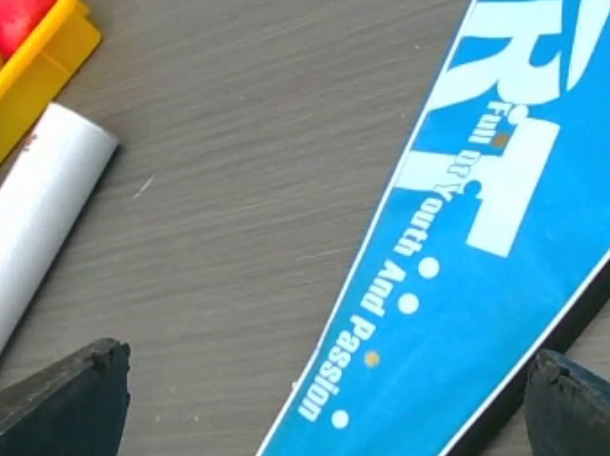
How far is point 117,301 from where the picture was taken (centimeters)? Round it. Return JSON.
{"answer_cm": 57}
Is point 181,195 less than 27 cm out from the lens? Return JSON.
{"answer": false}
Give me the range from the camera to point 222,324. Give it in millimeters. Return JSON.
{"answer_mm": 509}
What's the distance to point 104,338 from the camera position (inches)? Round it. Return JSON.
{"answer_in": 22}
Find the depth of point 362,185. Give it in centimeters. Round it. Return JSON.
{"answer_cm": 50}
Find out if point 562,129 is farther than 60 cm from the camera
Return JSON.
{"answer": false}
